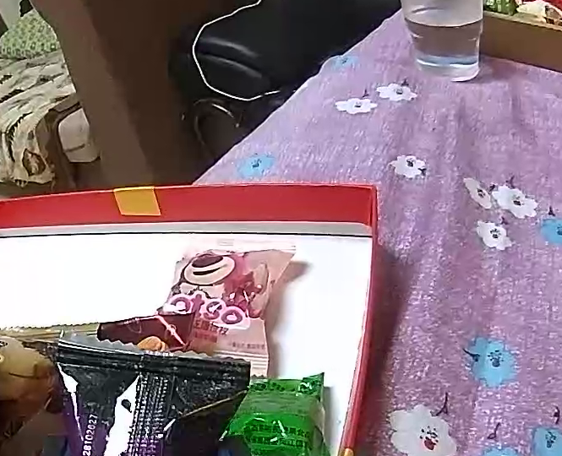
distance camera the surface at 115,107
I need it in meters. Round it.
1.24

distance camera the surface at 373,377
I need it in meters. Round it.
0.19

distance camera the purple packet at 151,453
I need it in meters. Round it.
0.10

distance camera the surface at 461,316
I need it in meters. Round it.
0.21

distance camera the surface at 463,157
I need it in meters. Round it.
0.29

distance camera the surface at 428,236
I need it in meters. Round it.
0.25

